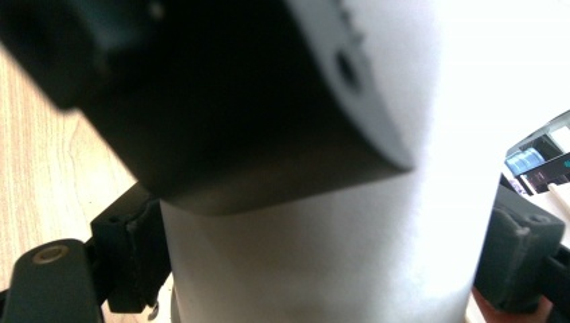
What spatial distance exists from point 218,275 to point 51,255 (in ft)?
0.13

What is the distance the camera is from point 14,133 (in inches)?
6.30

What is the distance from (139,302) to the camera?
0.226 feet

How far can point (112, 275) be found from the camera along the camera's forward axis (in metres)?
0.07

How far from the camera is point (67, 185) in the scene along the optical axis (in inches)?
6.51

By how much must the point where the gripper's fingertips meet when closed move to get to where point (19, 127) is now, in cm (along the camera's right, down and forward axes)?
(-15.8, -2.6, 5.2)

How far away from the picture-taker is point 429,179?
5.2cm

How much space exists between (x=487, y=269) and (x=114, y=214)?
9.1 cm

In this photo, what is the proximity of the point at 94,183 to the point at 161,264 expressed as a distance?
13.2cm

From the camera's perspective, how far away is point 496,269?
2.78 inches

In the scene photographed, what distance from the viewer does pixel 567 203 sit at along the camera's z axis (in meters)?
0.15

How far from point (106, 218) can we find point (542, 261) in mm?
99

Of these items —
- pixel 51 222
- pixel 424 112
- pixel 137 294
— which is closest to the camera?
pixel 424 112

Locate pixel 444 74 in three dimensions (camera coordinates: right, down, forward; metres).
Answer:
(0.025, -0.014, 0.046)

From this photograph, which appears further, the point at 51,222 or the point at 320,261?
the point at 51,222

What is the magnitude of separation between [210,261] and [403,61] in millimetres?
52

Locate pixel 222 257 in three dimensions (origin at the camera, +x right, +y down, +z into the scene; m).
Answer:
(-0.012, 0.020, 0.059)

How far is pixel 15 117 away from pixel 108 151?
0.161ft

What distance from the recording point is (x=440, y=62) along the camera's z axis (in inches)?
1.80

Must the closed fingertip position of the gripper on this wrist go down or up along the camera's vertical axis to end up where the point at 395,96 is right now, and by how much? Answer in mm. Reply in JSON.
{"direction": "up", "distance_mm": 17}

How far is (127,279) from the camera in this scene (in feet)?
0.22

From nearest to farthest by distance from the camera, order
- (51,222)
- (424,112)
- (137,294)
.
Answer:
1. (424,112)
2. (137,294)
3. (51,222)

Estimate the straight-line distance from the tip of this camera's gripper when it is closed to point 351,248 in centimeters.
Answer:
5.9

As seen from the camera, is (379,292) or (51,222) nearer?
(379,292)

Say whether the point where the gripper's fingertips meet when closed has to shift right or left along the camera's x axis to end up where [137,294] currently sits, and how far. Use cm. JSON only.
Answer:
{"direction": "left", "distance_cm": 4.3}

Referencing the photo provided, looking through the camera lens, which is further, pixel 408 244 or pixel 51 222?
pixel 51 222

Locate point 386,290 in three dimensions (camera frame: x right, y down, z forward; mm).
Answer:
(20, 26, 58)
